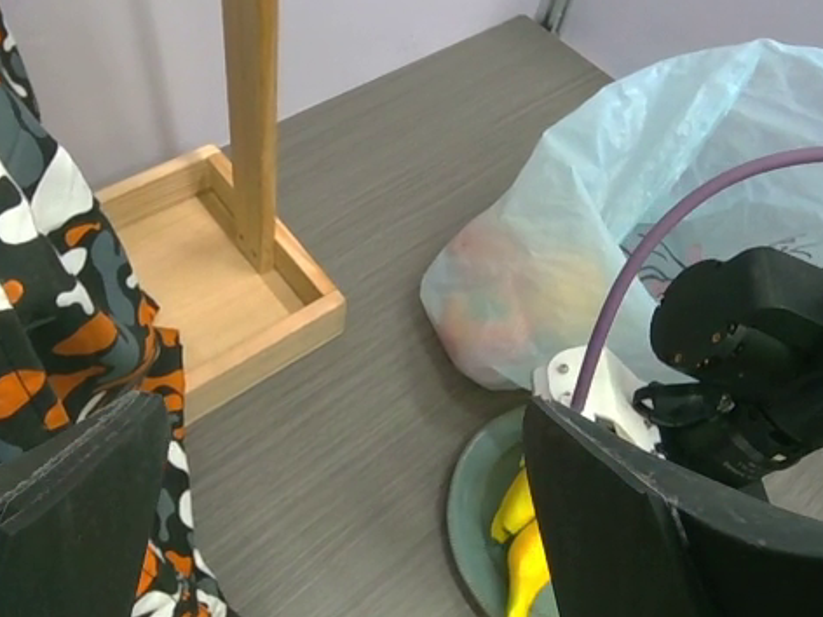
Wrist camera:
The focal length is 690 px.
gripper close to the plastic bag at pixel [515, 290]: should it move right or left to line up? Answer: right
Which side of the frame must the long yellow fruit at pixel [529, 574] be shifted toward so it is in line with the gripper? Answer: left
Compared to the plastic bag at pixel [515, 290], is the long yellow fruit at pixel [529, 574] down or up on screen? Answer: down
